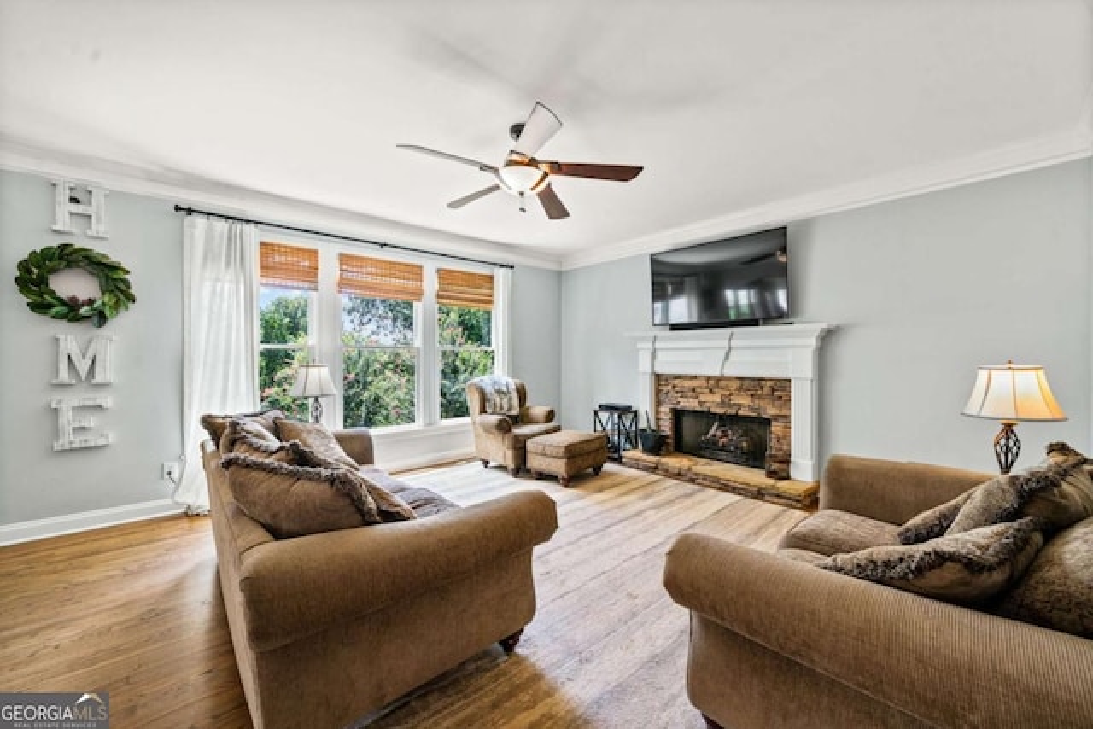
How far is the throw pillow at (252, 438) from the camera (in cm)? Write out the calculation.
Endpoints: (219, 448), (293, 456)
Actual span ~ 29.4 cm
Span in the image = sqrt((293 - 219)**2 + (456 - 448)**2) = 74 px
Focal length ~ 430 px
Distance from the camera = focal length * actual span / span in the image = 430 * 29.4 / 74 = 170.8 cm
